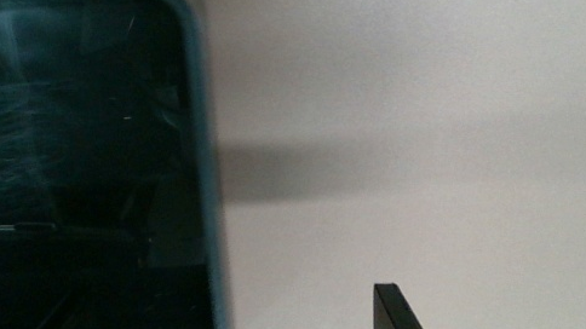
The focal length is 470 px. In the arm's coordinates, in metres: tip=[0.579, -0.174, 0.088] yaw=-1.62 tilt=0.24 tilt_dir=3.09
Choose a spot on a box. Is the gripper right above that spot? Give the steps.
Box: at (201, 195)
Going straight down, the gripper lands at: (244, 176)
Gap right in the image ≈ -0.023 m
Gap up in the image ≈ -0.007 m
Image right, in the arm's axes = (cos(yaw), sin(yaw)) = (cos(-1.62), sin(-1.62)) = (-0.049, -0.999)
Image up, in the arm's axes = (-sin(yaw), cos(yaw)) = (0.999, -0.049)
Move = gap right * image right + gap up * image up = -0.023 * (-0.049, -0.999) + (-0.007) * (0.999, -0.049) = (-0.006, 0.023) m
Goal = tip + move = (0.579, -0.174) + (-0.006, 0.023) = (0.573, -0.151) m
Distance to move = sqrt((-0.006)^2 + 0.023^2) = 0.024 m
Lined up (within 0.02 m)? 0.024 >= 0.02, so no
